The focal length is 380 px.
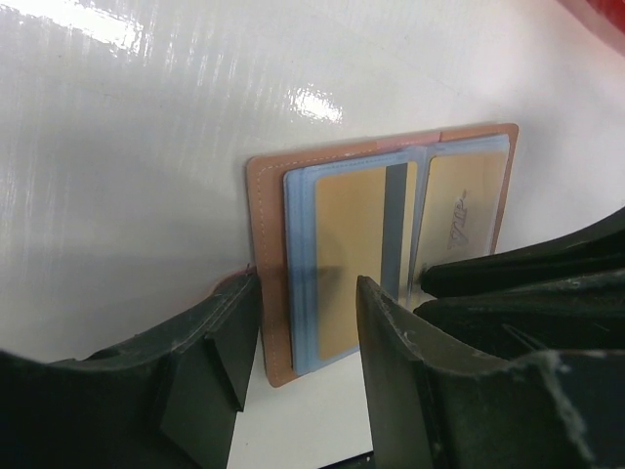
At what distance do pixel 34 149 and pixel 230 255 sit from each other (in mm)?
68

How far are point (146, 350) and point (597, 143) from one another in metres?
0.33

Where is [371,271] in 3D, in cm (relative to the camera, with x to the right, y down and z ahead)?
(2.6, 1.5, 17.9)

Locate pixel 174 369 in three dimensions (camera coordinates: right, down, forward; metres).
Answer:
(-0.024, 0.022, 0.065)

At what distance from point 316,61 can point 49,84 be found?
8.4 centimetres

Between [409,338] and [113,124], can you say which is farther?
[113,124]

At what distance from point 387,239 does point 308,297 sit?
48mm

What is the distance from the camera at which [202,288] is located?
141 mm

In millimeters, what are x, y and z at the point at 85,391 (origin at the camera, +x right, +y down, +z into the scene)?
(-28, 18, 45)

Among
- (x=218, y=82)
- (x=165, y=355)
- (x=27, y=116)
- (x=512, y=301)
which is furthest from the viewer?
(x=512, y=301)

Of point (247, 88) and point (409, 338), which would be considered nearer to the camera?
point (409, 338)

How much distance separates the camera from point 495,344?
153 mm

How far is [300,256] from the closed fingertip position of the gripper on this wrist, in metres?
0.01

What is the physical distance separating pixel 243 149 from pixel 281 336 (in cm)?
8.1

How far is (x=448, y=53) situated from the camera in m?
0.17

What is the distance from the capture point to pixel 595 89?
0.26 meters

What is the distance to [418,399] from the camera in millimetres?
53

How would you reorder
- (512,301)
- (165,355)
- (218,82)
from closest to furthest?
(165,355) < (218,82) < (512,301)

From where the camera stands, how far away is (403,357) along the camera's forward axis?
72 millimetres

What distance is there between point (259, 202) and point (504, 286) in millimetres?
126

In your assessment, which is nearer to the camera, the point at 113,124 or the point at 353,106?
the point at 113,124

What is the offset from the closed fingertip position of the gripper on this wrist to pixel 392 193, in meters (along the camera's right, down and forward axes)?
(0.038, -0.036, 0.021)

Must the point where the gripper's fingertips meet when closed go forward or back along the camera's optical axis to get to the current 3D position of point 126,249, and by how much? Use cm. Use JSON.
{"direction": "back", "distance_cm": 2.8}

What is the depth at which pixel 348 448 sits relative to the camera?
0.23m

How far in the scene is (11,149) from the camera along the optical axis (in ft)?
0.32

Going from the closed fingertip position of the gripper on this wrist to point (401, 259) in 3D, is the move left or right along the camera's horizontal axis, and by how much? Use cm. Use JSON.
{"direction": "right", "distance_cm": 4.7}

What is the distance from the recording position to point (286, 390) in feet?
0.60
